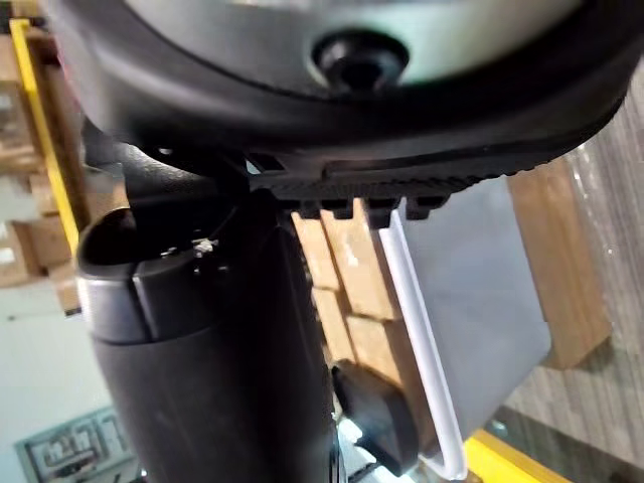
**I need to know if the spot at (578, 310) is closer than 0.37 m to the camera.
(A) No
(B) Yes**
A

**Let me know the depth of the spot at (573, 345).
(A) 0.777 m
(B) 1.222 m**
A

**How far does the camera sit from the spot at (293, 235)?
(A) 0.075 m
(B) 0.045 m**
A

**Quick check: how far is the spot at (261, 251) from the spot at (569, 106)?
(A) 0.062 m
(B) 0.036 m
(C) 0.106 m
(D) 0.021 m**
A

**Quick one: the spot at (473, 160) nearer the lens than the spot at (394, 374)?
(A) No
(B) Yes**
B

